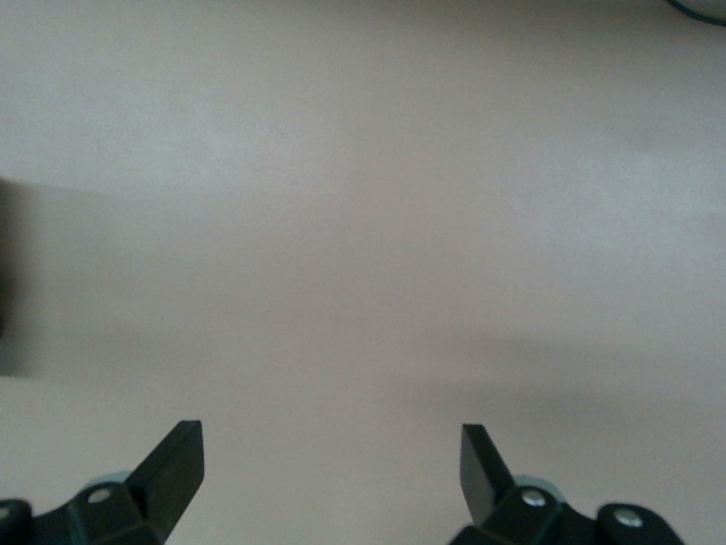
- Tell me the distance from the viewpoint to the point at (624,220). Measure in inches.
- 21.4 inches
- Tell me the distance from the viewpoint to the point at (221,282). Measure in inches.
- 21.9 inches
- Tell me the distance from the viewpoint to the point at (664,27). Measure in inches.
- 20.4 inches
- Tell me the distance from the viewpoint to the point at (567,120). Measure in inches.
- 20.9 inches
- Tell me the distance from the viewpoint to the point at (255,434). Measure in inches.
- 22.8 inches
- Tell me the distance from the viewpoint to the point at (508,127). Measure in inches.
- 21.0 inches
